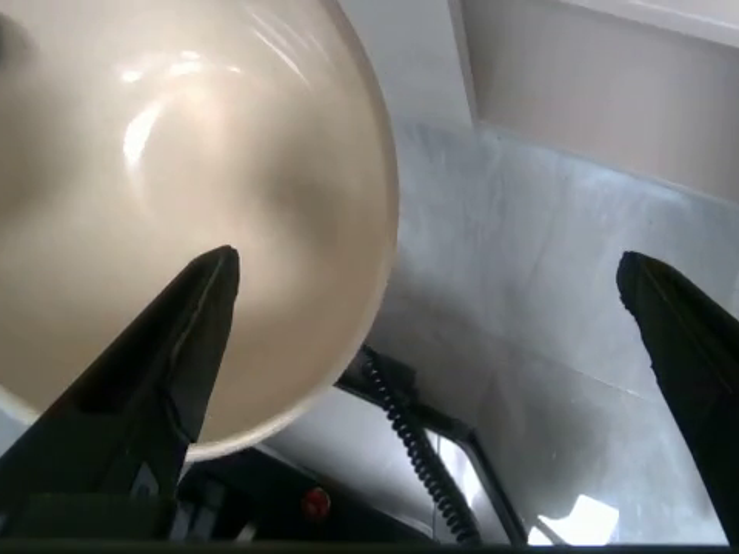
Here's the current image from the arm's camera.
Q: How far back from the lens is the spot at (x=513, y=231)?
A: It's about 0.70 m away.
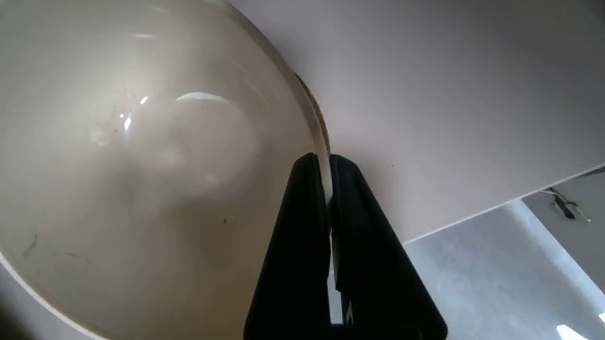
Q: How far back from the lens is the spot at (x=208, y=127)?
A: It's about 0.16 m away.
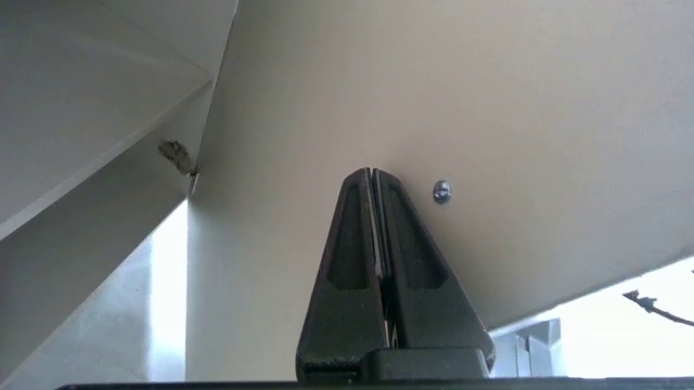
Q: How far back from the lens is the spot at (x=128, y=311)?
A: It's about 0.62 m away.
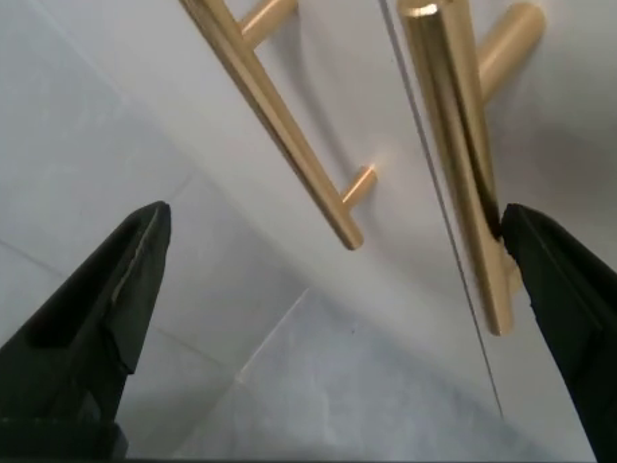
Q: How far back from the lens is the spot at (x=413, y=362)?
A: It's about 0.74 m away.
